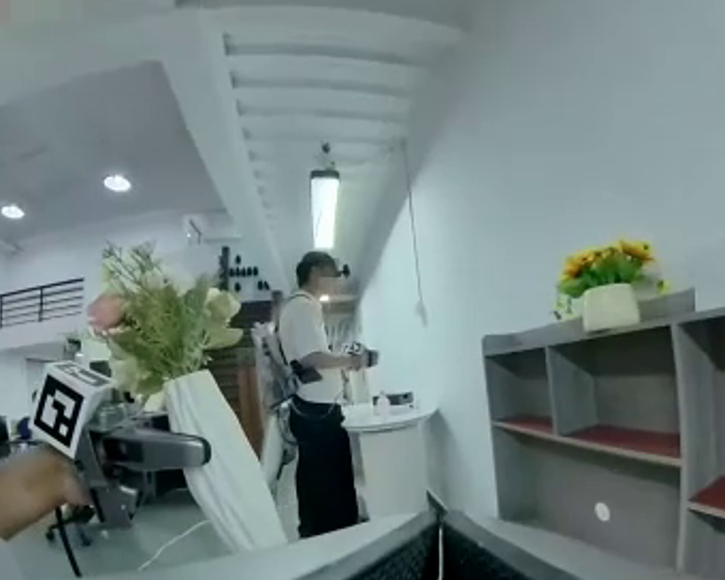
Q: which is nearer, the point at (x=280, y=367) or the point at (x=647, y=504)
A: the point at (x=647, y=504)
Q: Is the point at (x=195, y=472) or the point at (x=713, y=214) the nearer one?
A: The point at (x=195, y=472), by the look of it.
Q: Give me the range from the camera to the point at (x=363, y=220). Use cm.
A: Depth: 345.6cm.
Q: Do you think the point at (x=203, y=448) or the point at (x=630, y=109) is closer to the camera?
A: The point at (x=203, y=448) is the nearer one.
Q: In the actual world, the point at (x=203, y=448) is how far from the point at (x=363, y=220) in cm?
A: That's roughly 330.0cm.
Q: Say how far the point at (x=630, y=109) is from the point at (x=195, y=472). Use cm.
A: I'd say 93.1cm.
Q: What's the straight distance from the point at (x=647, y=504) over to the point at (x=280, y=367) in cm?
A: They're about 152.0cm apart.
